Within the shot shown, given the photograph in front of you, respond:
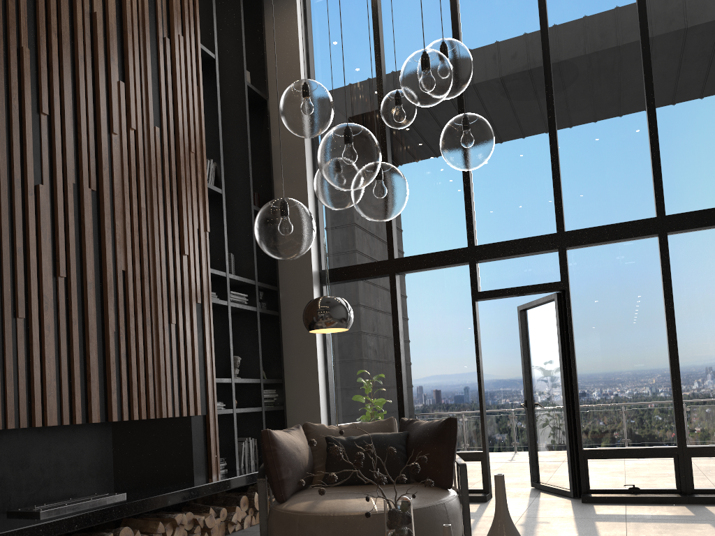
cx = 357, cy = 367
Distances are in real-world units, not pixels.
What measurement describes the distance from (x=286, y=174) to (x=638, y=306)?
3.91 m

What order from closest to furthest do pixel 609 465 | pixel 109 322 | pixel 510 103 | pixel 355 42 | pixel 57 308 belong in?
pixel 57 308
pixel 109 322
pixel 609 465
pixel 510 103
pixel 355 42

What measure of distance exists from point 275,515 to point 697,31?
5.54 meters

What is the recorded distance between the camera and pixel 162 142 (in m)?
4.96

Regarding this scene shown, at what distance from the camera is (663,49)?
18.3 feet

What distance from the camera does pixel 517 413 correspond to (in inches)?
913

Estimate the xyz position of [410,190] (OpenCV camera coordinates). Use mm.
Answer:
(561, -1881, 6507)

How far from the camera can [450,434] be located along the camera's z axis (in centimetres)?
429

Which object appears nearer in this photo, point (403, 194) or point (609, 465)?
point (403, 194)

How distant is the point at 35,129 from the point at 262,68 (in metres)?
3.72

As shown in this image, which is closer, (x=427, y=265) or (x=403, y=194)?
(x=403, y=194)

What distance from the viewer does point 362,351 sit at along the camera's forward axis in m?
6.68

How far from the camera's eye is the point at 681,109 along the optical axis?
18.0ft

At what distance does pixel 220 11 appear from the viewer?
6627 millimetres

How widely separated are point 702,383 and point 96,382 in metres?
4.96

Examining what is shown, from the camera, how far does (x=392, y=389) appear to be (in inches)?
257

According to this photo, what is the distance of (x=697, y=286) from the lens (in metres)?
5.41

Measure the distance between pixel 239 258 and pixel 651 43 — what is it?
174 inches

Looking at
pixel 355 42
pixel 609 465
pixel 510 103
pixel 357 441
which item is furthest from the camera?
pixel 355 42

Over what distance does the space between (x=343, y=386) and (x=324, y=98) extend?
4.38m

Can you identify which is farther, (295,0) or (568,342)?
(295,0)

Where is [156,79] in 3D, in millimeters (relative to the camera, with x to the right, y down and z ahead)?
(-1632, -2331, 4952)

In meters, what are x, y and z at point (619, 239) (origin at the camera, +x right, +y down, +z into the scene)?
(2.39, -1.17, 5.58)
